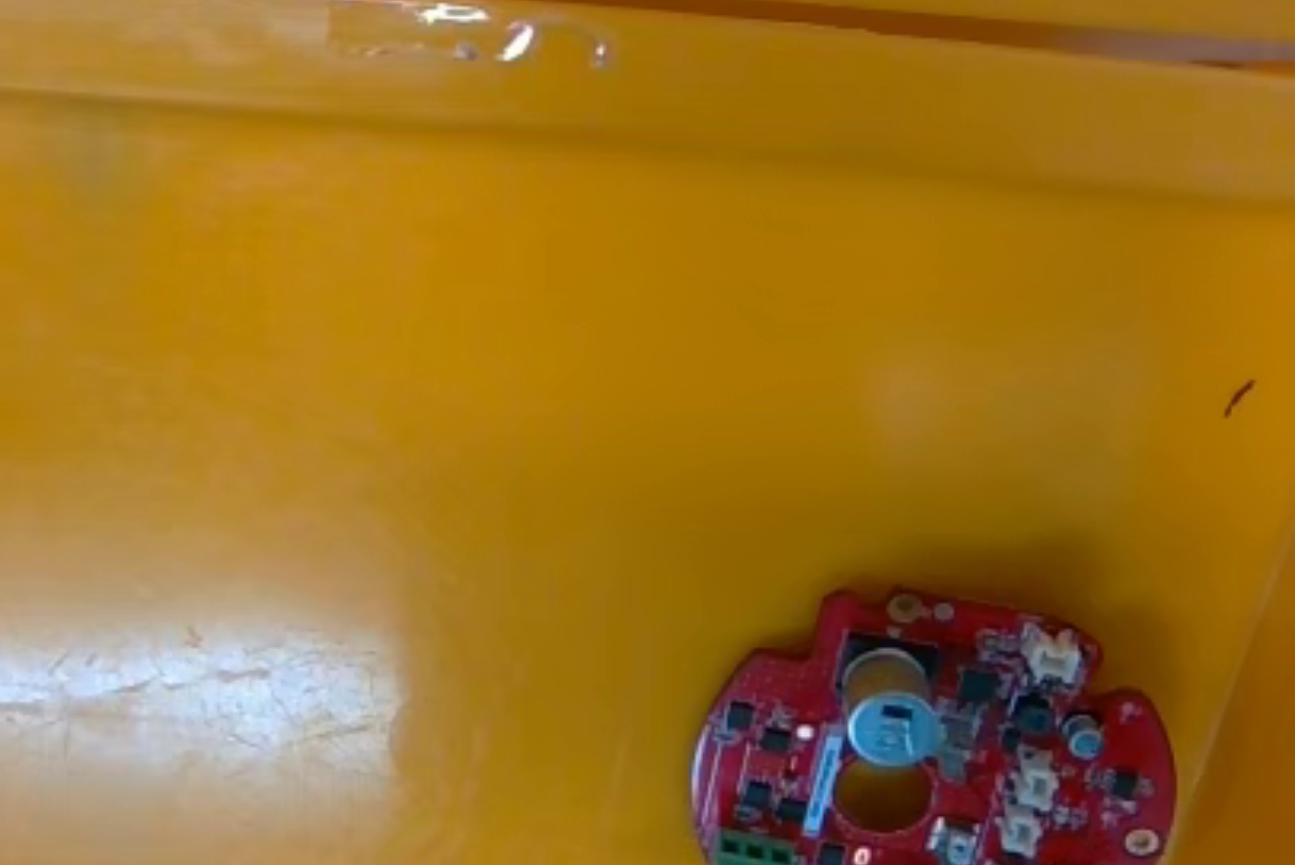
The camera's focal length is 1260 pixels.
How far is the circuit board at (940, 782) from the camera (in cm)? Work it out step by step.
Actual size ≈ 9.1 cm
Edge pixels: (703, 734), (1169, 830)
Size in the image = sqrt((1169 - 703)^2 + (830 - 734)^2) = 476 px
Distance from the camera = focal length * actual size / size in the image = 1260 * 9.1 / 476 = 24.1 cm
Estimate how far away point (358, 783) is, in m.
0.254
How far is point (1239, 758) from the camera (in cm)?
24.5
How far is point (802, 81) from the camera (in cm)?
14.0
